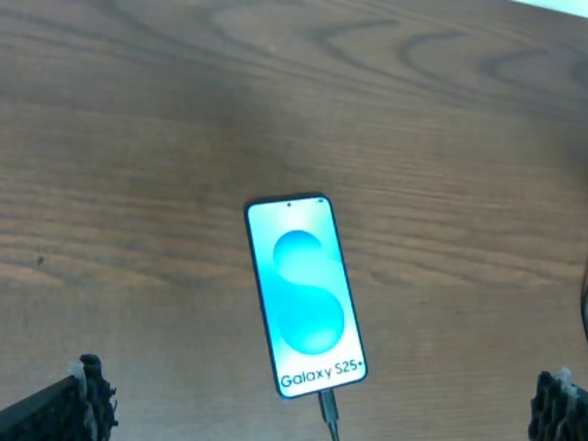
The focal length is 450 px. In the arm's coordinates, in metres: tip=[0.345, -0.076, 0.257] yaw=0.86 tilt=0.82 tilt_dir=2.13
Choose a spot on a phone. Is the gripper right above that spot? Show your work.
Phone: pixel (316, 352)
Going straight down, the gripper lands at: (214, 393)
Offset right in the image: about 0.075 m
Offset up in the image: about 0.032 m
Image right, in the arm's axes = (cos(yaw), sin(yaw)) = (cos(0.86), sin(0.86)) = (0.652, 0.758)
Image up, in the arm's axes = (-sin(yaw), cos(yaw)) = (-0.758, 0.652)
Move = offset right * image right + offset up * image up = 0.075 * (0.652, 0.758) + 0.032 * (-0.758, 0.652) = (0.025, 0.078) m
Goal = tip + move = (0.345, -0.076) + (0.025, 0.078) = (0.370, 0.002) m
Length of the move = sqrt(0.025^2 + 0.078^2) = 0.082 m
Lined up (within 0.02 m)? 0.082 >= 0.02, so no
